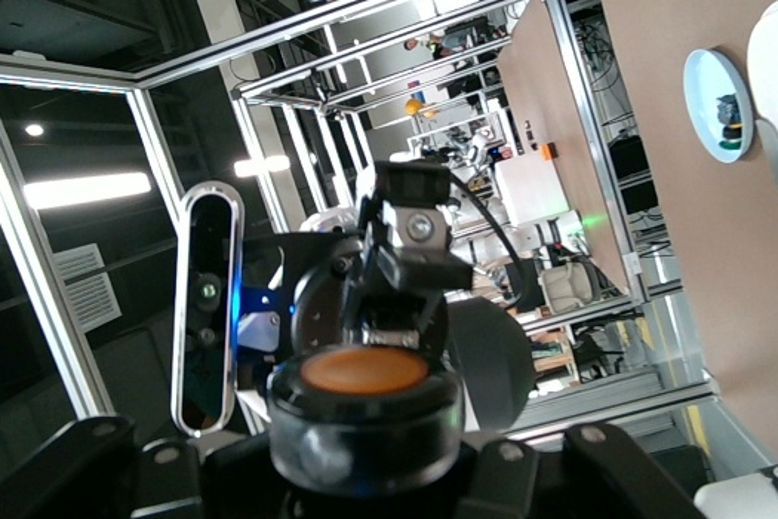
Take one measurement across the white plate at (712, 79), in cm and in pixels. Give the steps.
Real size ≈ 17.6 cm
Edge pixels: (700, 50), (737, 159)
Size in the image = √((737 - 700)² + (159 - 50)²) = 115 px
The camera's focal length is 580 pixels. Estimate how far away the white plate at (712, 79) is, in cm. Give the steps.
Distance = focal length × real size / size in the image = 580 × 17.6 / 115 = 88.8 cm
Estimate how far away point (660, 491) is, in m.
0.093
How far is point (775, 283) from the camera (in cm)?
90.1
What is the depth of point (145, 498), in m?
0.096
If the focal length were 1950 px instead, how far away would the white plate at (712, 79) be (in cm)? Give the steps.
Distance = focal length × real size / size in the image = 1950 × 17.6 / 115 = 298.4 cm
